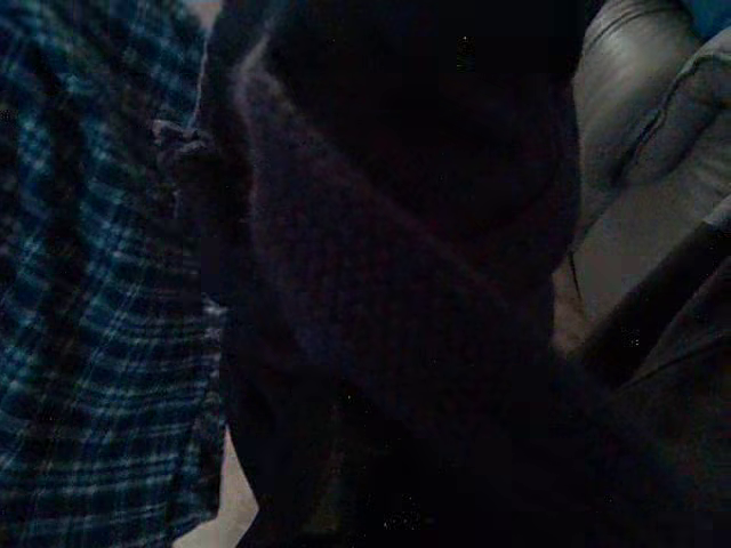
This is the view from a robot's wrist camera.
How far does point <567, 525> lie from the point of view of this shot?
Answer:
61 mm
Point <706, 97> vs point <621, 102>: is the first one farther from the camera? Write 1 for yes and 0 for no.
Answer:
0
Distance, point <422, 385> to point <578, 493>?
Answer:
26 mm
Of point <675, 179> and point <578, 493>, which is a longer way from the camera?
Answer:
Point <675, 179>
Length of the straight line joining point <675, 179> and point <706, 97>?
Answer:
91 mm
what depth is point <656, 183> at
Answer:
513 mm
